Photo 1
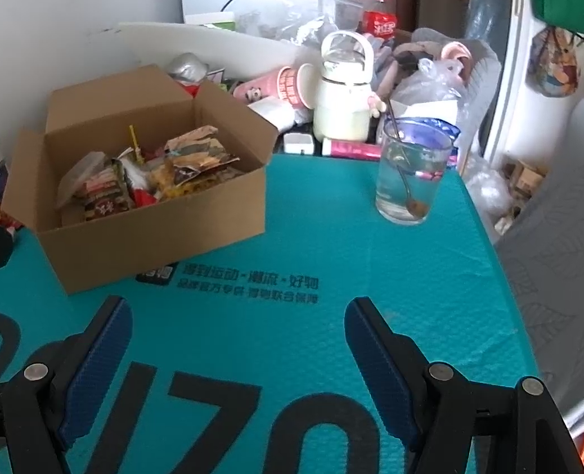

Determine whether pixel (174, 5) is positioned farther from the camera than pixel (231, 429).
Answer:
Yes
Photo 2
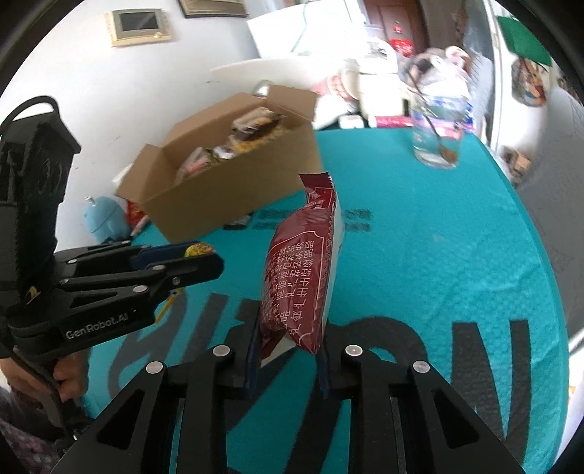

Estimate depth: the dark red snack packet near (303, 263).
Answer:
Approx. 3.5 inches
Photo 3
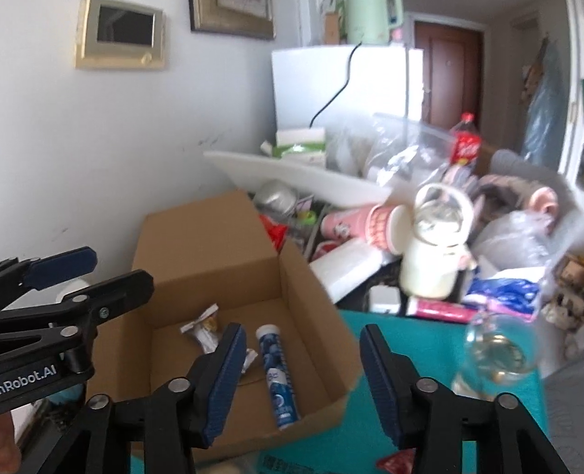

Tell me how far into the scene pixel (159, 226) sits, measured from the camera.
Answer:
Approx. 19.8 inches
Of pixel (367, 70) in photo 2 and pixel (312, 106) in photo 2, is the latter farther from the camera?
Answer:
No
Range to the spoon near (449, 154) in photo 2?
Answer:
Approx. 9.0 inches
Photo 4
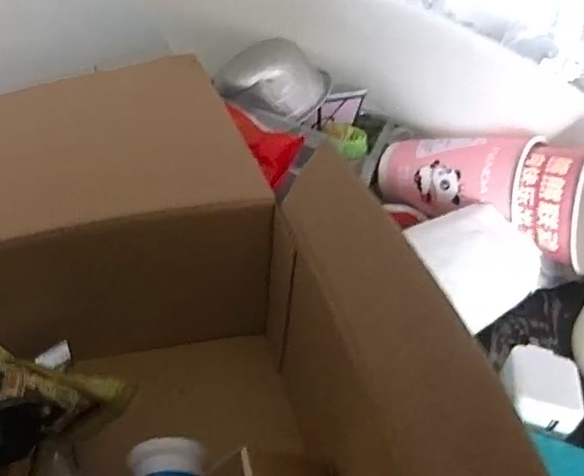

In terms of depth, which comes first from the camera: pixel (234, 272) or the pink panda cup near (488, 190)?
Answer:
Pixel (234, 272)
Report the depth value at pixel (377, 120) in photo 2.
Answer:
Approx. 14.3 inches
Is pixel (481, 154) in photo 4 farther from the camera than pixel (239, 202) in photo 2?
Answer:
Yes
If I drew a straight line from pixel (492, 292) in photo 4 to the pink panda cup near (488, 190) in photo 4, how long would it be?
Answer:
Approx. 3.1 inches
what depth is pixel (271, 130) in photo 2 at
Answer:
Approx. 11.0 inches
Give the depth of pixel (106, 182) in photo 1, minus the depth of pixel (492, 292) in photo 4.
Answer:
3.3 inches
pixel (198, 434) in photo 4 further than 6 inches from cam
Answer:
Yes
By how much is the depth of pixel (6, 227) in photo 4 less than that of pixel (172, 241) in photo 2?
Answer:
3.3 inches
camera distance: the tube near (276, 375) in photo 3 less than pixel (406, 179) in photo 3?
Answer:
Yes
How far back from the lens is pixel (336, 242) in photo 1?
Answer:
Approx. 15.1 inches
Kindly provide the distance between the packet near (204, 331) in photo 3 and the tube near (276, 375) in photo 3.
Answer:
Approx. 4.3 inches
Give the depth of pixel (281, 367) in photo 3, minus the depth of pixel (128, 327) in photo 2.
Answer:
9.3 inches
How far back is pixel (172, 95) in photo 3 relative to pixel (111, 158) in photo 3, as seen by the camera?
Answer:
Approx. 4.7 inches
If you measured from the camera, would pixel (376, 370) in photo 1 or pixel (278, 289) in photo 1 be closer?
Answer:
Pixel (376, 370) in photo 1
